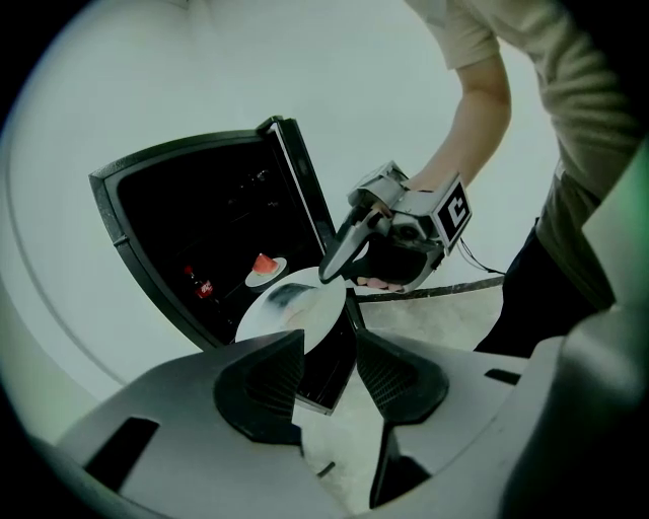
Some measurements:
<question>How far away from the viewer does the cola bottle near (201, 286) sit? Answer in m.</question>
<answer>0.331 m</answer>
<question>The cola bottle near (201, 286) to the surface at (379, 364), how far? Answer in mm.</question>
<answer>444 mm</answer>
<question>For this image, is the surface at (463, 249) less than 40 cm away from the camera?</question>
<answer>No</answer>
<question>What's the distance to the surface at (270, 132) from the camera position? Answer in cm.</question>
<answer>28.3 cm</answer>
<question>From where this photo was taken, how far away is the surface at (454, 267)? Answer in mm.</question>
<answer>768 mm</answer>
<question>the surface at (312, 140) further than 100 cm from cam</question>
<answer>No</answer>
